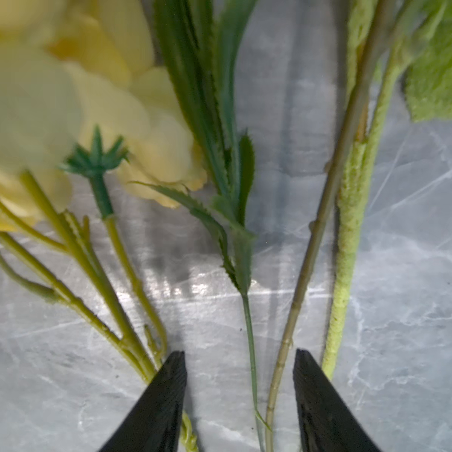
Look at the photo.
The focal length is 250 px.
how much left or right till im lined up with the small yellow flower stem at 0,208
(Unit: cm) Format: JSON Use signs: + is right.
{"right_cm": -6.4}
